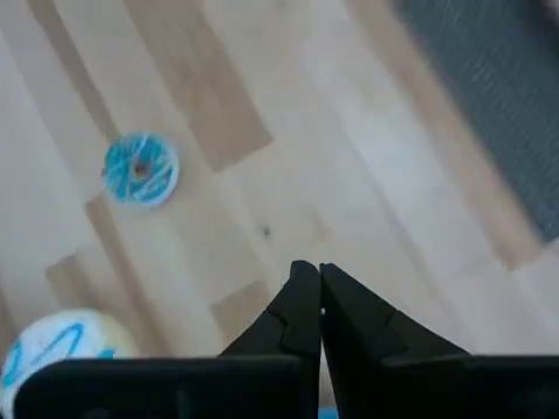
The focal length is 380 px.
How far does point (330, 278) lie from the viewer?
3.68 inches

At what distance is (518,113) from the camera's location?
24.4 cm

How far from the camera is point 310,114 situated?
253mm

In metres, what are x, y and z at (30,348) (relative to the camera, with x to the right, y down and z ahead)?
(-0.143, 0.080, 0.216)

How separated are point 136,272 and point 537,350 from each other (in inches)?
10.09

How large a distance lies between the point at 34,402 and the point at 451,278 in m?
0.24

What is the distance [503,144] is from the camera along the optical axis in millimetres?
243

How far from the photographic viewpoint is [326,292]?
86 mm

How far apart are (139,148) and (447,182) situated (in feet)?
0.65

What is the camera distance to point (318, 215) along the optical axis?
245mm

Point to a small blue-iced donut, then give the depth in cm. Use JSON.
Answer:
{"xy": [141, 171], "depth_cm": 23.8}

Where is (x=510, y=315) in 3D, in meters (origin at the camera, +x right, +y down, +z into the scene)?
(0.143, 0.066, 0.231)

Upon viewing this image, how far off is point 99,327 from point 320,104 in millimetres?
196

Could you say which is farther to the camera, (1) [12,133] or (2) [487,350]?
(1) [12,133]

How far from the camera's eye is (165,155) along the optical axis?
0.783 ft

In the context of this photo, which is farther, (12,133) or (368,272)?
(12,133)

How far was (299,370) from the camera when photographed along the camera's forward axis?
3.5cm

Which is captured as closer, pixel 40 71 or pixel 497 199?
pixel 497 199
